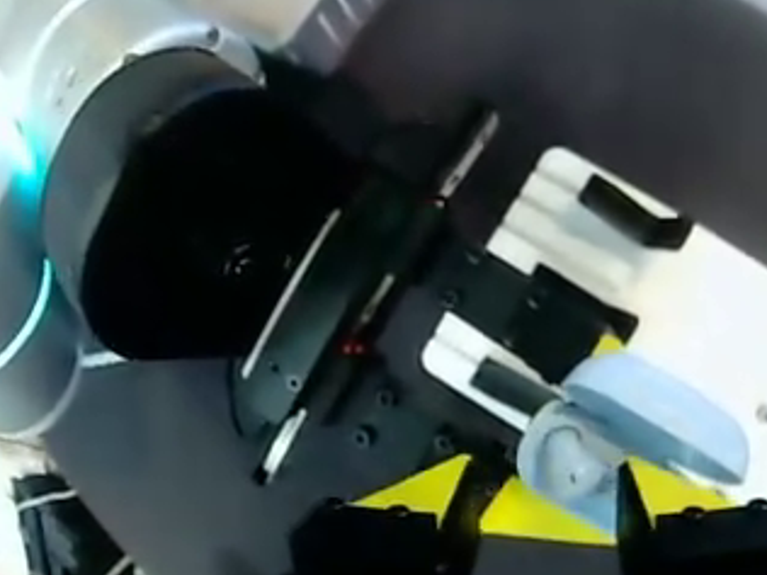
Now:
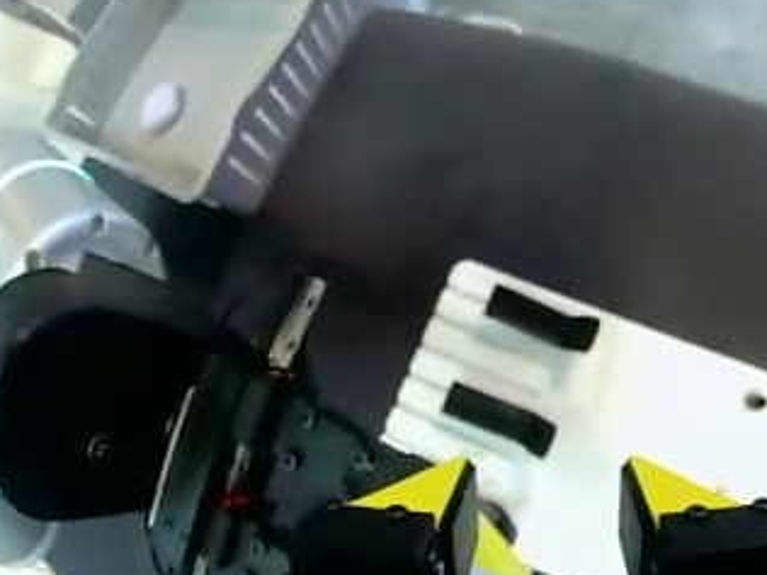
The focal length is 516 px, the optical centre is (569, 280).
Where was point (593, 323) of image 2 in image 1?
[685, 225]
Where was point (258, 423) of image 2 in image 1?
[417, 254]
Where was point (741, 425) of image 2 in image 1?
out of view
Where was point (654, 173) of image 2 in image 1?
[744, 100]
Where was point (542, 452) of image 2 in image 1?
[626, 339]
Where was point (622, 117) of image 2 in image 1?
[720, 42]
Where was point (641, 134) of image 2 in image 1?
[737, 62]
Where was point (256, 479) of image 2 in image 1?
[372, 331]
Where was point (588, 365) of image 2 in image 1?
[669, 266]
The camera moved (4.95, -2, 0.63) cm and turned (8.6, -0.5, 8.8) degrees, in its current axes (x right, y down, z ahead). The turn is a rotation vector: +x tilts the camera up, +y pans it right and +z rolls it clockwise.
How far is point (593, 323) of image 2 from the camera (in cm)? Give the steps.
Match in image 1: (685, 225)
Lens distortion: small
With the camera's turn undone = (685, 225) rotated by (-8.6, 0.5, -8.8) degrees = (685, 285)
Disparity in x = 685 - 593 = 92 px
Pixels from centre = 685 - 569 = 116 px
Depth = (focal length * move right - pixels from centre * move ahead) / disparity = (516 * 4.95 - 116 * 0.63) / 92 = (2554.2 - 73.08) / 92 = 2481.12 / 92 = 27.0 cm
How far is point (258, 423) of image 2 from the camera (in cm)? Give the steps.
Match in image 1: (417, 254)
Lens distortion: too large to triangulate
Depth ≈ 12.0 cm
